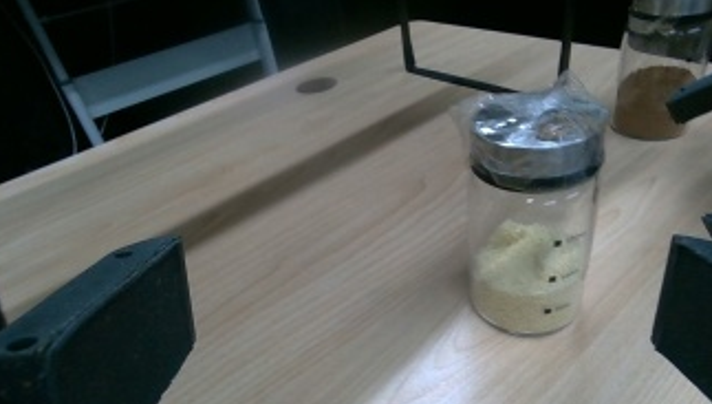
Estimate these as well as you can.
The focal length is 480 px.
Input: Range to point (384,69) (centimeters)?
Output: 58.8 centimetres
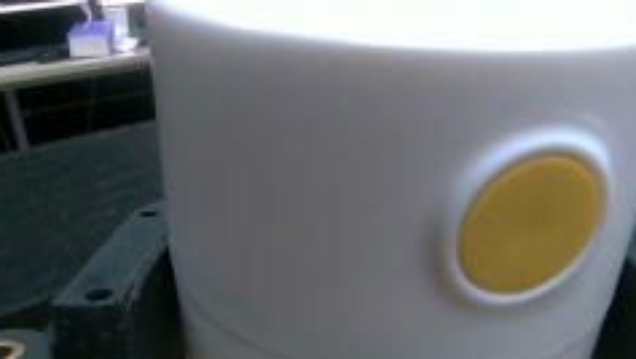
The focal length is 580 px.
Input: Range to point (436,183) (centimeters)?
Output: 4.8 centimetres
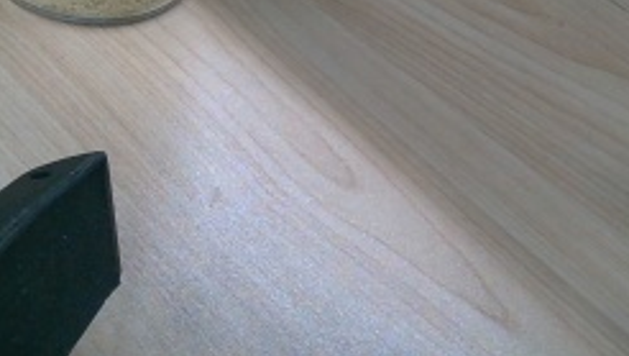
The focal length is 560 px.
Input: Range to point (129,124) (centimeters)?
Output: 13.6 centimetres
